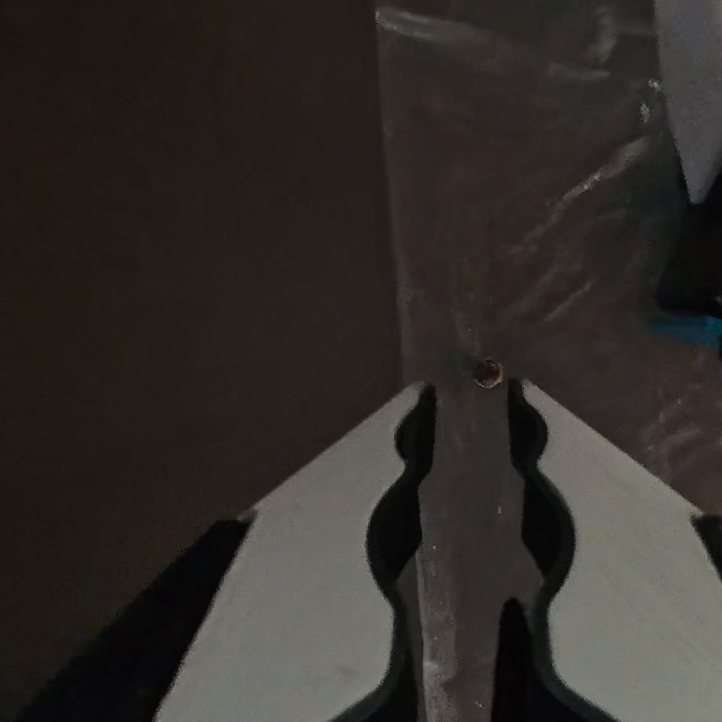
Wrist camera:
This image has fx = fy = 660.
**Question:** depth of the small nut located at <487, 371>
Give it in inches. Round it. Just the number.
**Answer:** 6

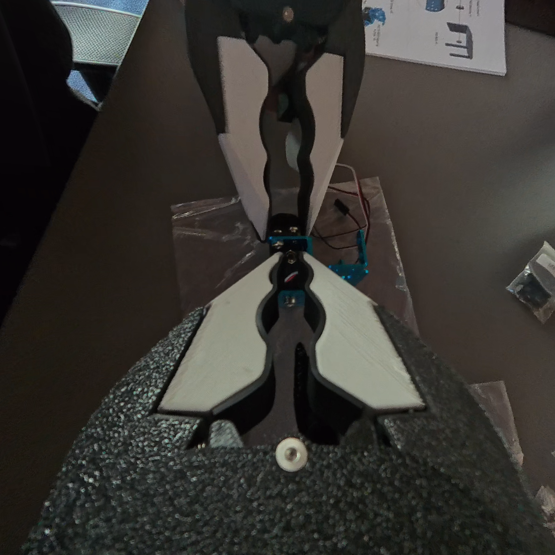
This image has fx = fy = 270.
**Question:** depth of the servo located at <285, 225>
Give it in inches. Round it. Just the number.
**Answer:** 7

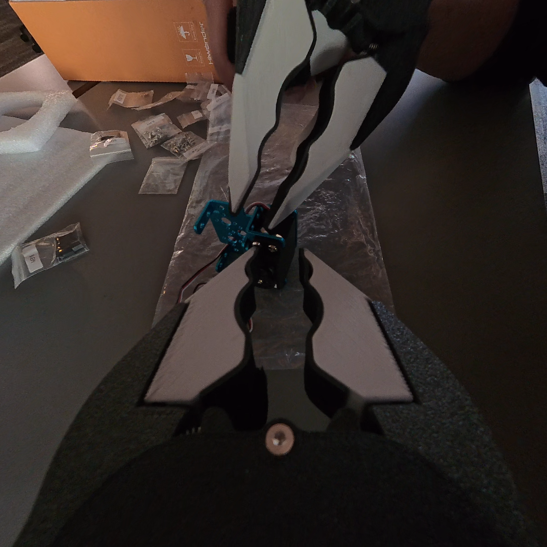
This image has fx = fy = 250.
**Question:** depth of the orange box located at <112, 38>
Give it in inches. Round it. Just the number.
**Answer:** 13

